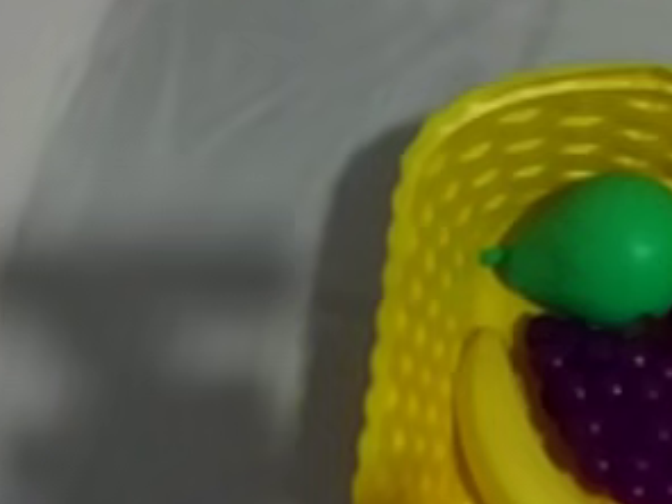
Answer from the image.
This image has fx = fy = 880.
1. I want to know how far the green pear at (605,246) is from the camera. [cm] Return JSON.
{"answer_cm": 36.4}
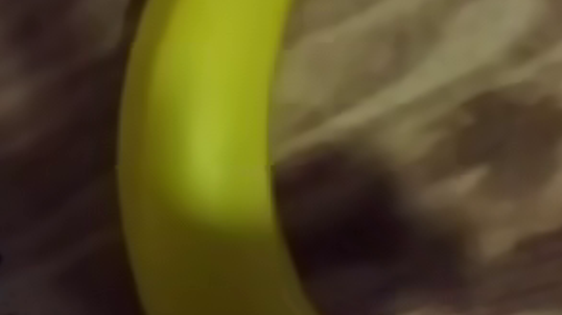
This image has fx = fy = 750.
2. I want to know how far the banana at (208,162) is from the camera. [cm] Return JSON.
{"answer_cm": 15.9}
